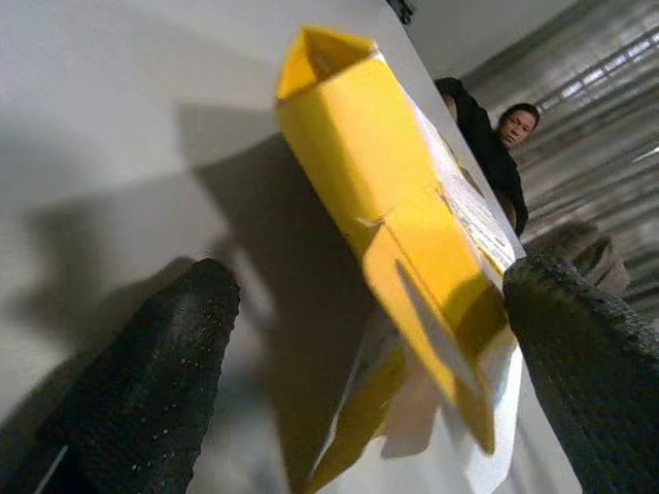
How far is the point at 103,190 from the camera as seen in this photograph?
0.09 m

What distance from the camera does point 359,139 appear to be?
0.09 meters

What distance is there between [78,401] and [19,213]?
3.8 cm

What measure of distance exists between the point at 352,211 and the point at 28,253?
0.06 m

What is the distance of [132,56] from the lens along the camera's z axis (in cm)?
11.9

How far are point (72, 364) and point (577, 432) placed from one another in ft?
0.29

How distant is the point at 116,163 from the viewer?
99 millimetres

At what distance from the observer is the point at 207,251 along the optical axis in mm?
109

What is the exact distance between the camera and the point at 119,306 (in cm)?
8.6

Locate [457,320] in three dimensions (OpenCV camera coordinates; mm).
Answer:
(28, 16, 94)

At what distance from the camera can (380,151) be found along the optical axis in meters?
0.09

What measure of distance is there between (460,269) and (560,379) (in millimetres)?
31

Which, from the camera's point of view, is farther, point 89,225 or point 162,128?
point 162,128

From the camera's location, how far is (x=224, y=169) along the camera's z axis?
12.7 centimetres

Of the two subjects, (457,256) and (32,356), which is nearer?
(32,356)

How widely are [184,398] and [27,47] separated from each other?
85mm

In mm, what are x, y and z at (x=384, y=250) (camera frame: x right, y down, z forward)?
(11, 1, 88)

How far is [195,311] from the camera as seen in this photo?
0.07 meters

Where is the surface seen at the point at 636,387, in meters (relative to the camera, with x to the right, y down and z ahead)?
(0.045, 0.021, 0.061)

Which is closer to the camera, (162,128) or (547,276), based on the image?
(547,276)
